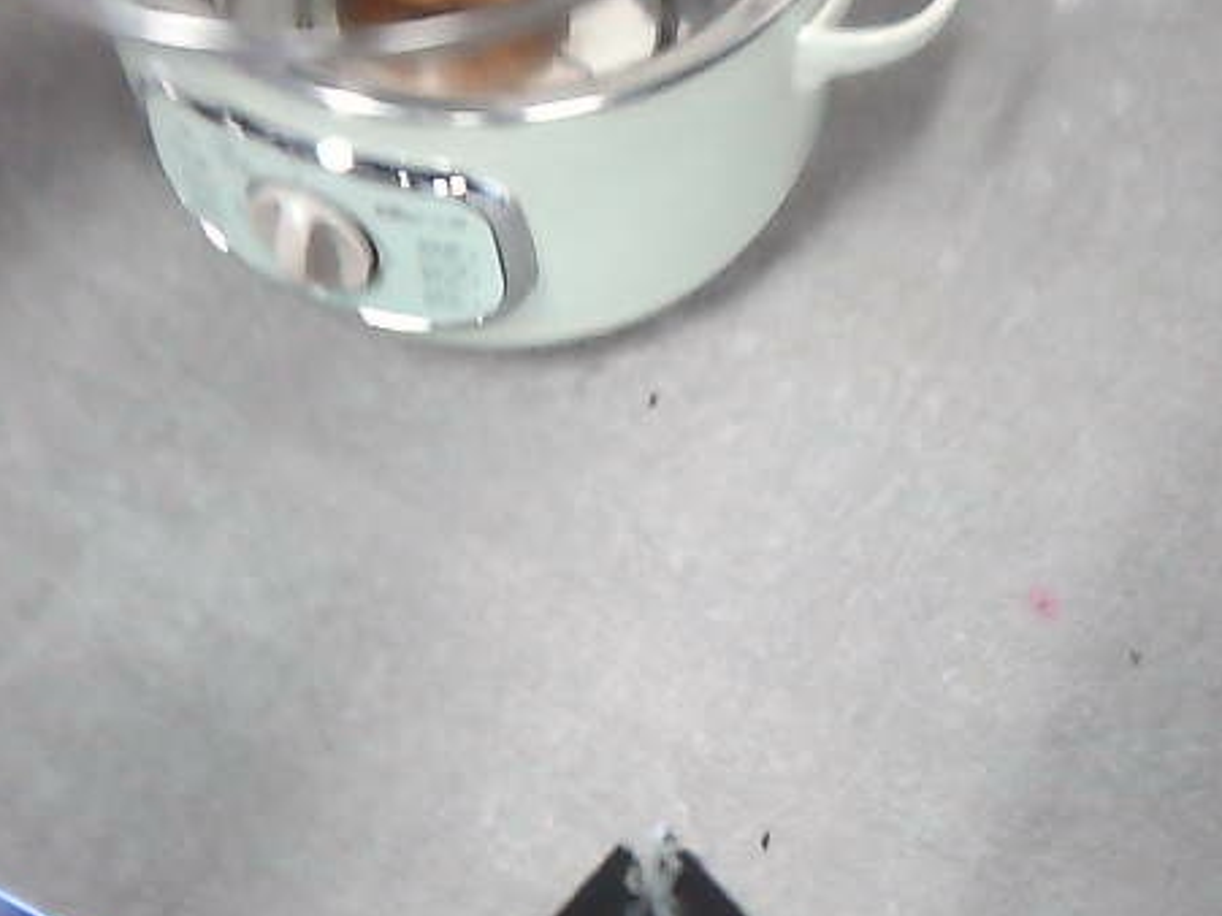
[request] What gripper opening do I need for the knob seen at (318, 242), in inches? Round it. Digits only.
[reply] 1
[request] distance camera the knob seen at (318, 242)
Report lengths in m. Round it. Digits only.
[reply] 0.36
